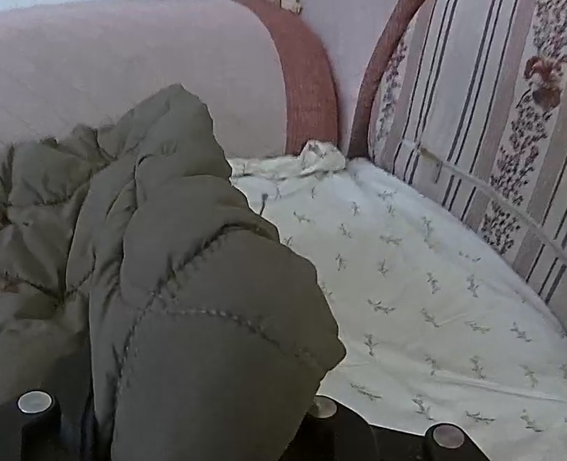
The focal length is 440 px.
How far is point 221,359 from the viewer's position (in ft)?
0.237

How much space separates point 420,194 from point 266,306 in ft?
1.694

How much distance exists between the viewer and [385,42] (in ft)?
1.949

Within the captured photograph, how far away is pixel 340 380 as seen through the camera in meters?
0.325

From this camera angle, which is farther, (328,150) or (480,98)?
(328,150)

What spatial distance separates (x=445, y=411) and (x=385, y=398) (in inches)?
2.13

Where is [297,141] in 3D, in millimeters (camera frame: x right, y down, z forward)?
(22, -123, 603)

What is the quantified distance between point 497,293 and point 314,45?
45.0 centimetres

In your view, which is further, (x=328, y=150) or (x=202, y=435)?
(x=328, y=150)

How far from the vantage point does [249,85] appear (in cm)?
56.0

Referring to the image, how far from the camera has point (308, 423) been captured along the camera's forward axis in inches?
3.23

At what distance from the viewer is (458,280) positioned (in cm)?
44.2

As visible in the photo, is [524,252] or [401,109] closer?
[524,252]

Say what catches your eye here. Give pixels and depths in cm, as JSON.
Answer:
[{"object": "pink bolster cushion", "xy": [52, 73], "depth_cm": 44.6}]

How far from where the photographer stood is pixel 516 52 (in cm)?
42.0

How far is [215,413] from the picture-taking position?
68 millimetres

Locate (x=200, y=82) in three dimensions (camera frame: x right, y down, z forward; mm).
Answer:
(-101, -191, 530)

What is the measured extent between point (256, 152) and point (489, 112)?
1.019 feet
